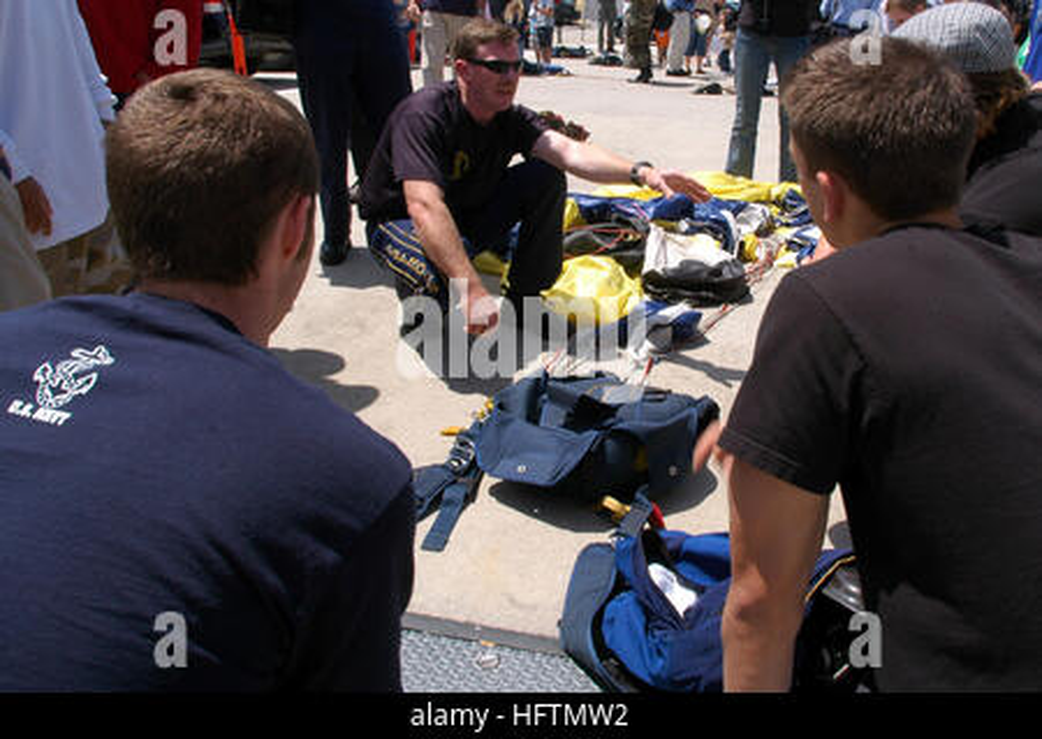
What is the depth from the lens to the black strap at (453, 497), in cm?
274.2
